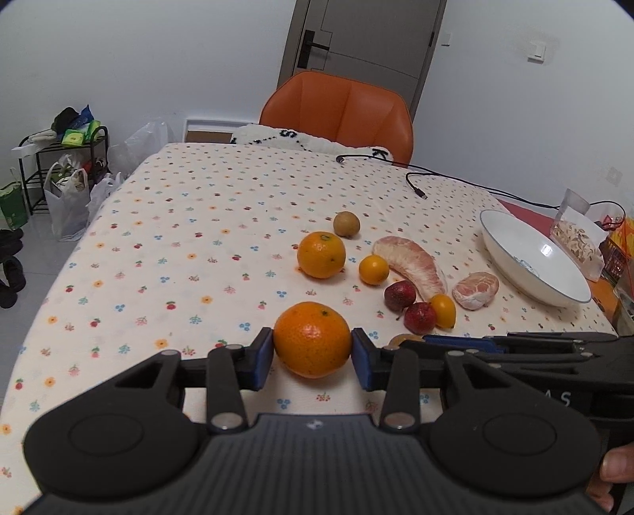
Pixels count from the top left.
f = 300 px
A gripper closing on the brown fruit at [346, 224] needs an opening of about 2.7 cm.
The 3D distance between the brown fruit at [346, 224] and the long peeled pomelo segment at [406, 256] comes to 6.7 cm.
